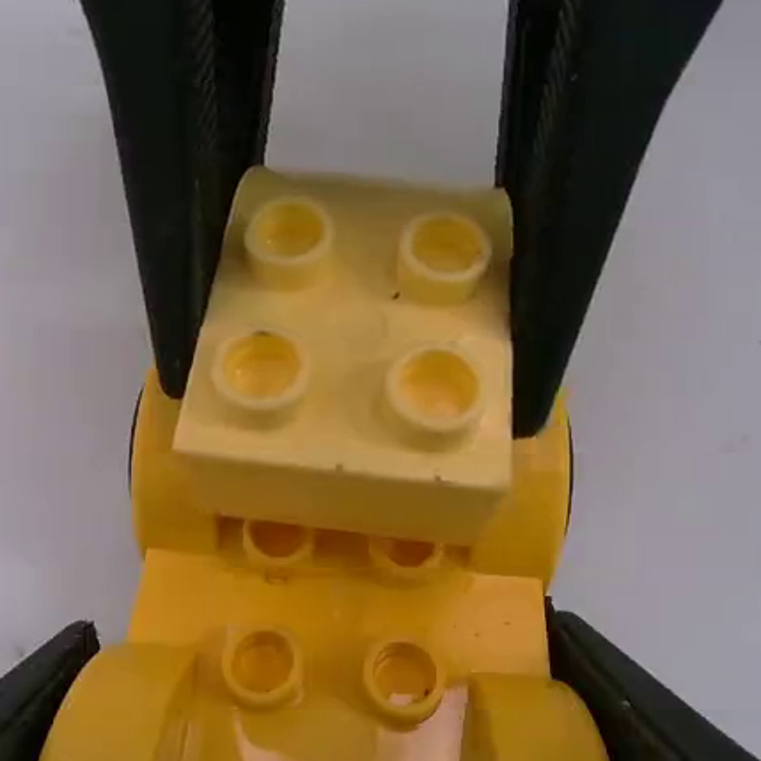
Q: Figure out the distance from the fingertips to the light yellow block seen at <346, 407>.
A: 4.1 centimetres
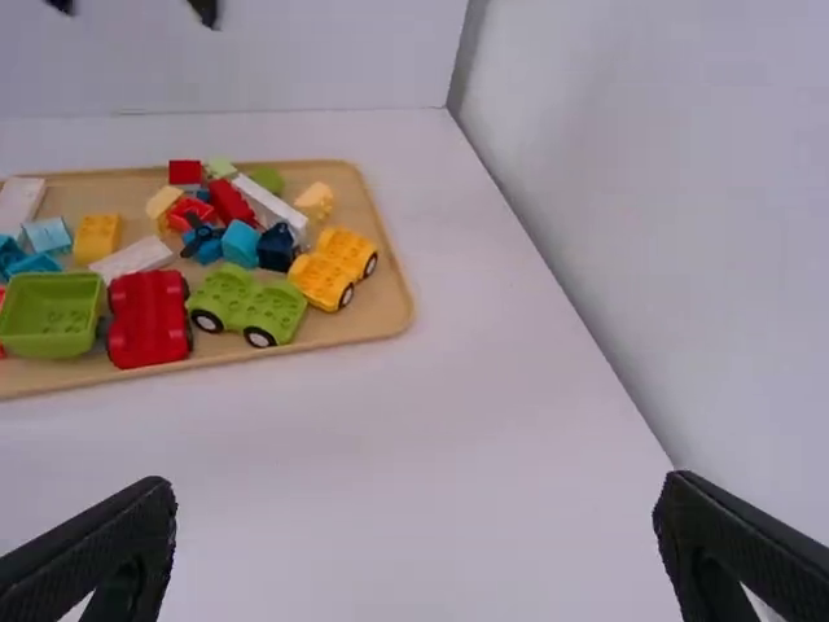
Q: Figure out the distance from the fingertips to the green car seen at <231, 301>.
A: 38.8 centimetres
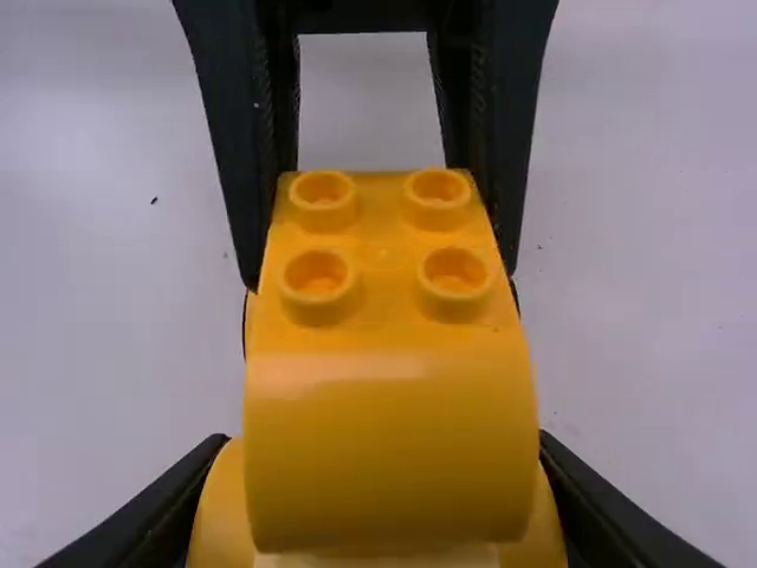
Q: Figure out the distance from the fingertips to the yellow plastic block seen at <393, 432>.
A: 4.6 centimetres
